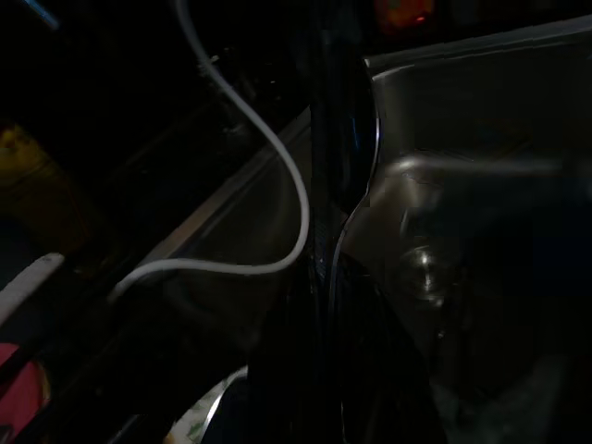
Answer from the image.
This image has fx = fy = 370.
Estimate depth: the surface at x=43, y=219.
A. 60.7 cm
B. 38.1 cm
B

Report the depth value at the white hose at x=290, y=167.
A. 27.6 cm
B. 52.5 cm
B

Which sits further from the lens, the surface at x=504, y=406 or the sink wall at x=481, y=120?
A. the sink wall at x=481, y=120
B. the surface at x=504, y=406
A

What distance is there between the sink wall at x=481, y=120 and the white hose at x=290, y=167?
A. 45.0 cm
B. 31.3 cm
B

Find the difference in distance from the camera, the surface at x=404, y=234 versus the surface at x=379, y=300.
A. 83.6 cm
B. 50.6 cm
C. 30.7 cm
D. 138.0 cm
B

